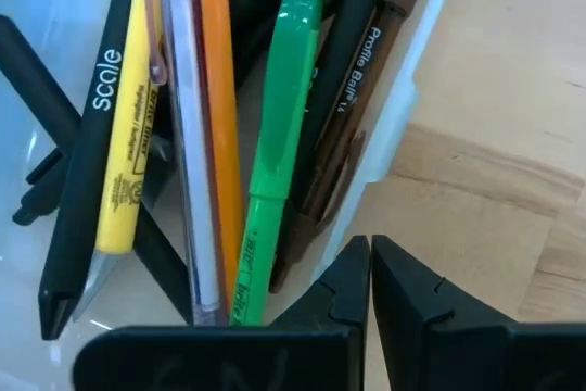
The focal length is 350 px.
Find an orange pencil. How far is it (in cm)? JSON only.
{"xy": [219, 141], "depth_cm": 9.1}
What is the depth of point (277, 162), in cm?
9.4
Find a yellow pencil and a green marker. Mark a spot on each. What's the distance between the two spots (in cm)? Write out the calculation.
Yellow pencil: pixel (120, 163), depth ≈ 9.5 cm
Green marker: pixel (268, 163), depth ≈ 9.4 cm
Offset across the image ≈ 4.0 cm
Depth offset = 9.5 - 9.4 = 0.1 cm
Total distance = √(offset across the image² + depth offset²) = √(4.0² + 0.1²) = 4.0 cm
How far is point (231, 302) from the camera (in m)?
0.099
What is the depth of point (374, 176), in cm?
12.1
